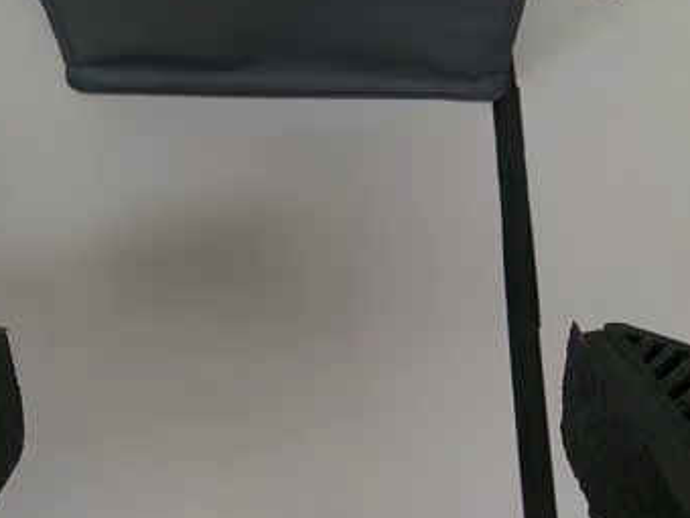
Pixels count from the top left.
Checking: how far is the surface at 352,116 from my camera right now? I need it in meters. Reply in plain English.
I'd say 0.536 meters.
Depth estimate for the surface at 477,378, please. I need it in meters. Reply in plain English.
Estimated at 0.452 meters.
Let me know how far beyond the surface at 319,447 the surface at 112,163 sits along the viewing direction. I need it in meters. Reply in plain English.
The surface at 112,163 is 0.085 meters farther back.
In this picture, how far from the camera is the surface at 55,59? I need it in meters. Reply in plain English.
Looks like 0.557 meters.
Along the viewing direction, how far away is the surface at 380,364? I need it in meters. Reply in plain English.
I'd estimate 0.456 meters.
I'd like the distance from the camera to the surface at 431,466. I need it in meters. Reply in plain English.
Its depth is about 0.429 meters.
